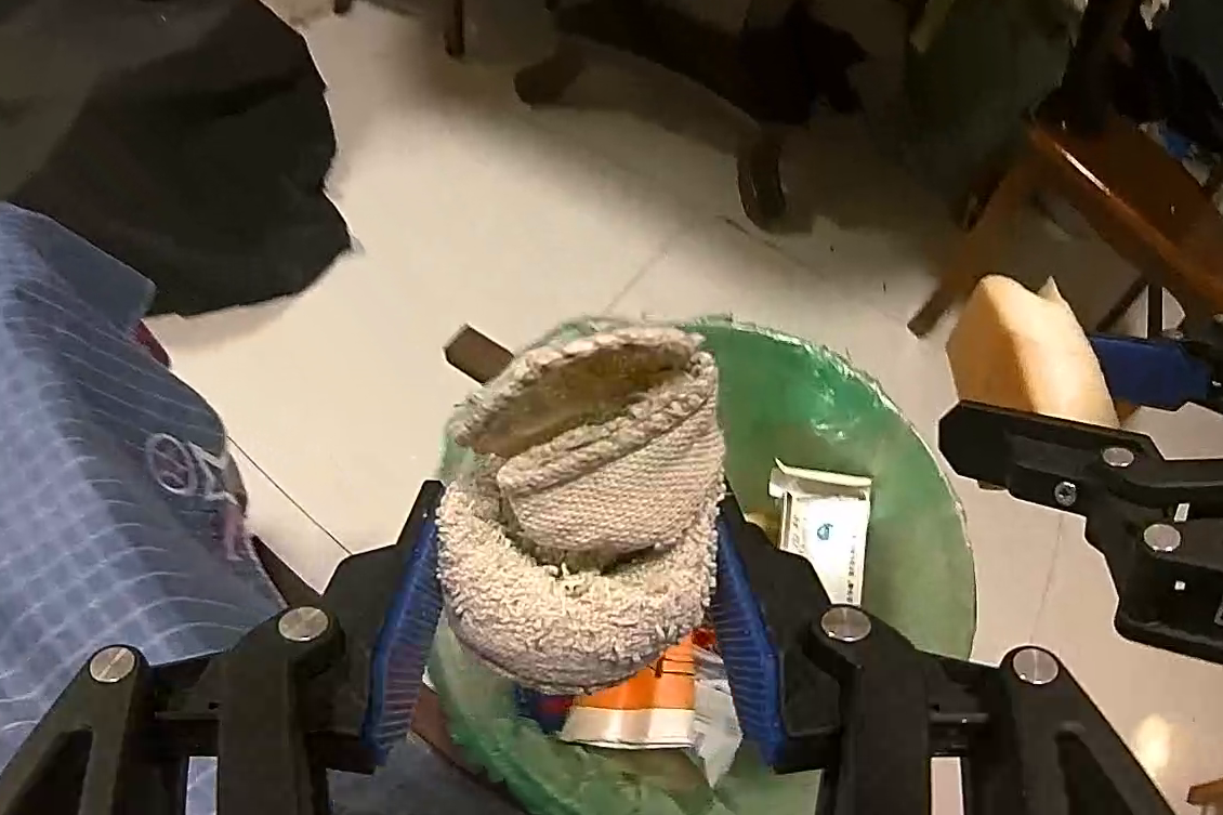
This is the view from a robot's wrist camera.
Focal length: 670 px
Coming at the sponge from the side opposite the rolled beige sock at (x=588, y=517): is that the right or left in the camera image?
Right
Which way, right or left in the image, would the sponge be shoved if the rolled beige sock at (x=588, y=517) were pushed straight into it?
Right
